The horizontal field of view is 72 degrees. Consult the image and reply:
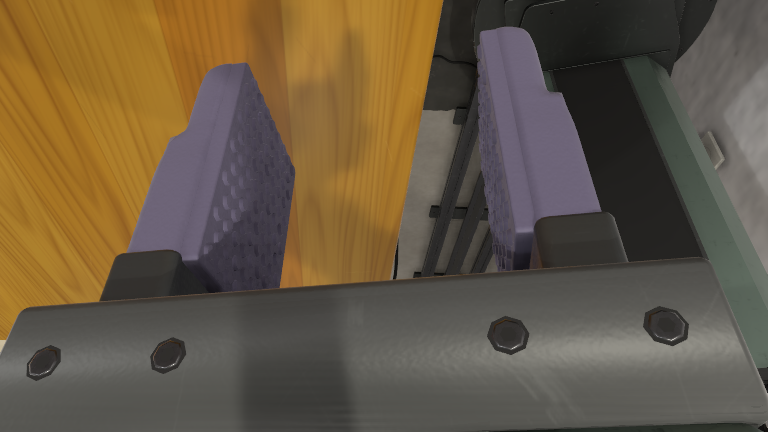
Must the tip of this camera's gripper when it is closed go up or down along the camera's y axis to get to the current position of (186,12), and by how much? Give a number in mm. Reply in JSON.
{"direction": "up", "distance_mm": 119}

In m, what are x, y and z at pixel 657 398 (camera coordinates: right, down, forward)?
(0.029, 0.019, 0.056)

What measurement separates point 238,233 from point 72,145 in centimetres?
46.5

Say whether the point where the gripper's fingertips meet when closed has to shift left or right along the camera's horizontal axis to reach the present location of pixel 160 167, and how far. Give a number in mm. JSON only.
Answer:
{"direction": "left", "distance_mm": 40}

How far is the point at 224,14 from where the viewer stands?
0.38 m

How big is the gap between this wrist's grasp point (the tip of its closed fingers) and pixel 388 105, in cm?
32.1

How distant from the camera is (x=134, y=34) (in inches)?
15.32

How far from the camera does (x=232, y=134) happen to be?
0.345 feet

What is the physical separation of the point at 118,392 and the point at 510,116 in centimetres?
7.4

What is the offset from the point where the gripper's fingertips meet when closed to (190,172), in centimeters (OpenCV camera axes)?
(-3.3, 1.8, -3.2)

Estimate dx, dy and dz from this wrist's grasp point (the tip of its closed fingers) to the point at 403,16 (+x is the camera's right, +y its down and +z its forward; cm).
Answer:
(1.6, -11.7, 24.8)

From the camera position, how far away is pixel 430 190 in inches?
68.86

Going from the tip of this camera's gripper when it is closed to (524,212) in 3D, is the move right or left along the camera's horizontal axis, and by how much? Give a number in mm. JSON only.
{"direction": "right", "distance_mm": 24}

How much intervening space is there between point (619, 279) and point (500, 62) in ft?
0.18

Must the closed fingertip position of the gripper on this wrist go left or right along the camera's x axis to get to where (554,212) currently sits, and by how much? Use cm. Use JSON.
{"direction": "right", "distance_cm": 2.8}

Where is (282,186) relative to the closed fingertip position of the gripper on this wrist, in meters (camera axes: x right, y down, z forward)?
(-0.023, 0.018, 0.004)

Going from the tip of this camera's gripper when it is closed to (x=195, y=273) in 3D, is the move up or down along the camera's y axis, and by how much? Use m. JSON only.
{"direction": "down", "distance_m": 0.036}

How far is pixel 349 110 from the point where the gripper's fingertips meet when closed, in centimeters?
32.6

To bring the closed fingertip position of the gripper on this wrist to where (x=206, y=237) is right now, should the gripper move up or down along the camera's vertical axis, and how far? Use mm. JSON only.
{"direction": "down", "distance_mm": 29}

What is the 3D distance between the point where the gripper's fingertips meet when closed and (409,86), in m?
0.31
